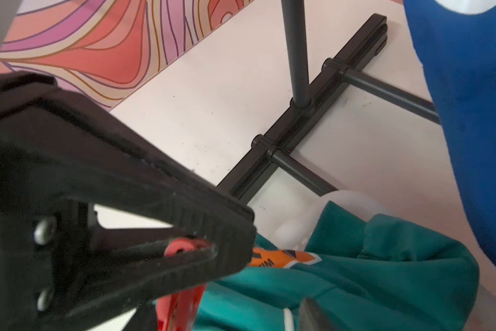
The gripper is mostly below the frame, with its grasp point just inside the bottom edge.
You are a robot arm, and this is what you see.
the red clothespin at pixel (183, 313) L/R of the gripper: left
